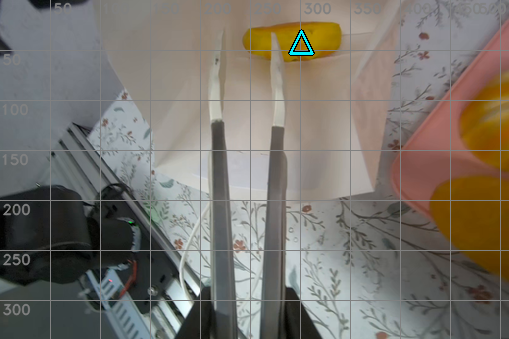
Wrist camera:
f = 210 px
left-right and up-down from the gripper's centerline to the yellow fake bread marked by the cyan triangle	right by 0.055 metres, then up by 0.110 metres
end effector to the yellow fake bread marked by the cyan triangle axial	0.179 metres
